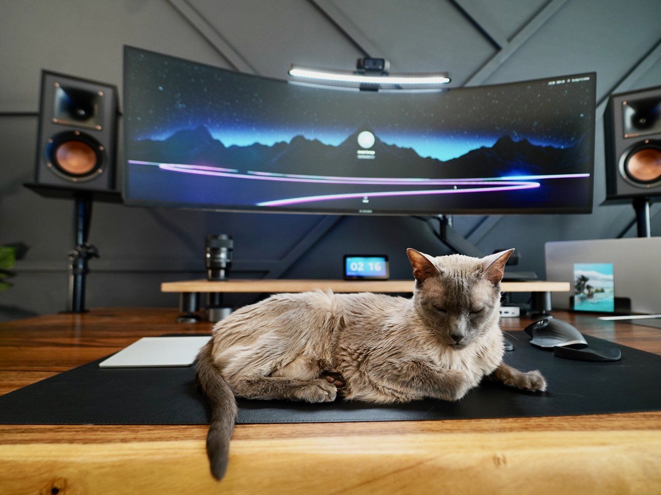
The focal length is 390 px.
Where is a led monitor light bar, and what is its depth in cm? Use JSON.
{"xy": [368, 78], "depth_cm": 104.1}
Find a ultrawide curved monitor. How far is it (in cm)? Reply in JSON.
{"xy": [352, 143], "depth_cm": 100.9}
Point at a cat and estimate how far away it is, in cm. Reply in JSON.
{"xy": [361, 346], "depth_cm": 52.2}
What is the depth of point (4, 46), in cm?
129.3
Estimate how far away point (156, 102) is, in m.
0.936
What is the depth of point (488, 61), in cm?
130.7
